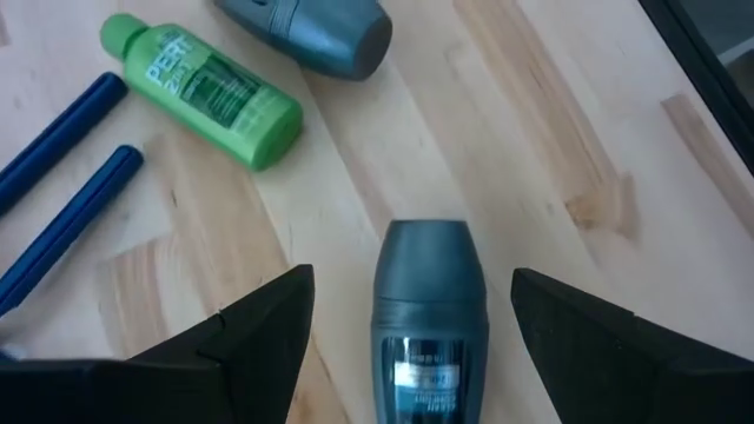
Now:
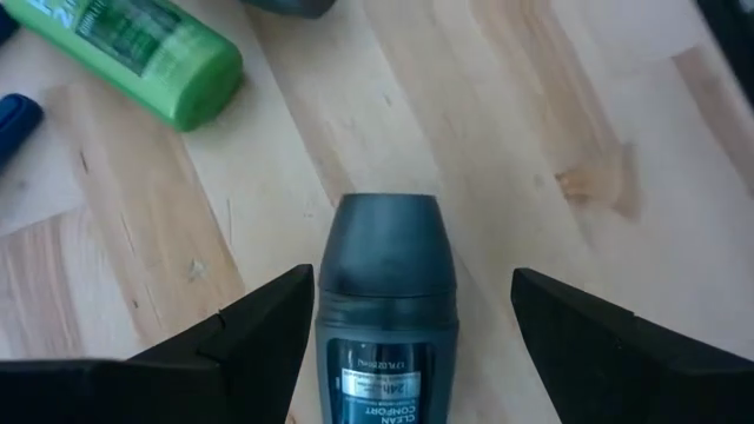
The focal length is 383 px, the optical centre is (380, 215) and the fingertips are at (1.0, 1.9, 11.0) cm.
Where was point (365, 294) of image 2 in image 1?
[409, 300]
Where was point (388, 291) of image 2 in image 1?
[428, 298]
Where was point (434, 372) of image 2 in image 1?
[470, 366]
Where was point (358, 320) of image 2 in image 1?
[405, 322]
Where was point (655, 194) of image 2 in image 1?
[653, 219]
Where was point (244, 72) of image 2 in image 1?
[303, 124]
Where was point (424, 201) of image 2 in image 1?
[457, 226]
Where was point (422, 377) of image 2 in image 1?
[460, 370]
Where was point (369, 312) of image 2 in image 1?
[413, 315]
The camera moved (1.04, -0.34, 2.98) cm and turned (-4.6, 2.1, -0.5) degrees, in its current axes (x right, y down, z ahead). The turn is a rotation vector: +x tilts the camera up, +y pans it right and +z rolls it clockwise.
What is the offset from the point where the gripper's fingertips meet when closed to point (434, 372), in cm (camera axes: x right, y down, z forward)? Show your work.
Match in image 1: (470, 366)
Lens distortion: small
With the camera's turn undone = (470, 366) rotated by (4.6, -2.1, 0.5) degrees = (452, 331)
Shift in y = 331 - 372 = -41 px
Pixels from centre = 331 - 215 = 116 px
Depth = (focal length · move down - pixels from centre · move ahead) / shift = (383 · (-0.34) - 116 · 2.98) / (-41) = (-130.22 - 345.68) / (-41) = -475.9 / (-41) = 11.6 cm
Right of the camera = (x - centre x) · depth / focal length = (434 - 380) · 11.6 / 383 = 1.6 cm
Down from the camera = (y - centre y) · depth / focal length = (372 - 215) · 11.6 / 383 = 4.8 cm
From the fingertips = (right, down, depth) - fingertips = (1.6, 4.8, 11.6) - (1.0, 1.9, 11.0) = (0.6, 2.9, 0.6) cm
Between the fingers? no
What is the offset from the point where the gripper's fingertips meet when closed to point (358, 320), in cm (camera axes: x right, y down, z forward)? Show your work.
Match in image 1: (405, 322)
Lens distortion: small
With the camera's turn undone = (405, 322) rotated by (4.6, -2.1, 0.5) degrees = (390, 290)
Shift in x = 390 - 358 = 32 px
Pixels from centre = 390 - 380 = 10 px
Depth = (focal length · move right - pixels from centre · move ahead) / shift = (383 · 1.04 - 10 · 2.98) / 32 = (398.32 - 29.8) / 32 = 368.52 / 32 = 11.5 cm
Right of the camera = (x - centre x) · depth / focal length = (358 - 380) · 11.5 / 383 = -0.7 cm
Down from the camera = (y - centre y) · depth / focal length = (320 - 215) · 11.5 / 383 = 3.2 cm
From the fingertips = (right, down, depth) - fingertips = (-0.7, 3.2, 11.5) - (1.0, 1.9, 11.0) = (-1.7, 1.3, 0.5) cm
Between the fingers? maybe
